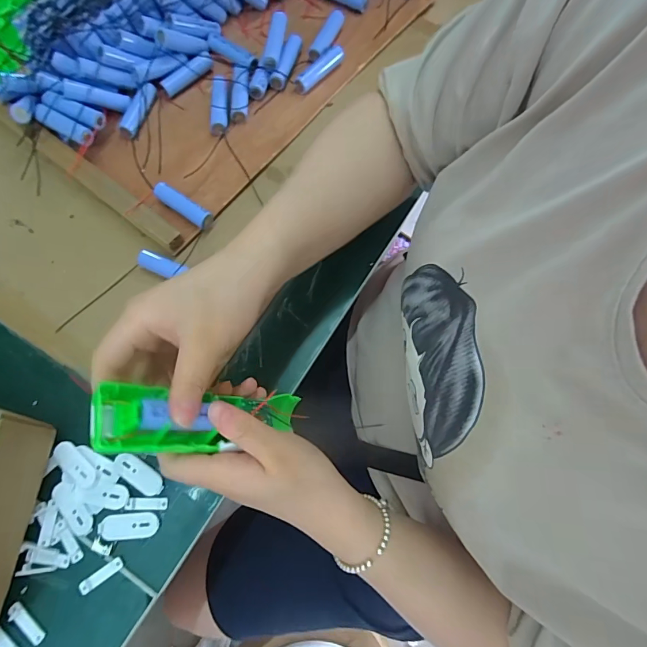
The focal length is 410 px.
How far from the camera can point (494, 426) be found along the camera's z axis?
250 millimetres

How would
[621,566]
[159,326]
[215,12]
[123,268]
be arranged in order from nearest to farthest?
1. [621,566]
2. [159,326]
3. [123,268]
4. [215,12]

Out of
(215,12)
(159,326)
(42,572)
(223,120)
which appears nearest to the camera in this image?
(159,326)

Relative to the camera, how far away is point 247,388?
0.31m

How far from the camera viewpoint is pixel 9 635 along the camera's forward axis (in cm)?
29.1

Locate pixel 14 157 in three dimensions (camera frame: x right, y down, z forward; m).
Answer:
(-0.347, -0.185, 0.441)

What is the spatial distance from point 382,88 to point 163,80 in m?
0.27

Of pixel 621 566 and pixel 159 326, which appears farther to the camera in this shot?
pixel 159 326

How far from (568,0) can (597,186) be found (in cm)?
9.0

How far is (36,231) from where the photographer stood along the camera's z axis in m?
0.41

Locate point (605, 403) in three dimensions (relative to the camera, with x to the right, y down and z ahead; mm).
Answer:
(129, 38, 200)

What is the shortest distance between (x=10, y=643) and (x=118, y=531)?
11.2 cm

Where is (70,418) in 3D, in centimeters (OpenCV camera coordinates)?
(-23.6, 8.8, 35.5)

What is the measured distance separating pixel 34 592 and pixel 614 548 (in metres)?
0.41

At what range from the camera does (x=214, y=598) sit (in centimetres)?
47.8

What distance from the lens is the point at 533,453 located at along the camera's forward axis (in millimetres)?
231

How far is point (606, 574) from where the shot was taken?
20.0 cm

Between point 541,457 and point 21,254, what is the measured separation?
487 mm

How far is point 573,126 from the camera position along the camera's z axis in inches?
8.54

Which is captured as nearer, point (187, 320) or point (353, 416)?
point (187, 320)

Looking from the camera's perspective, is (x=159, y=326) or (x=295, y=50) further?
(x=295, y=50)

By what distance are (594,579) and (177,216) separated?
0.43m

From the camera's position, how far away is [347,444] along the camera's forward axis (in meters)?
0.43
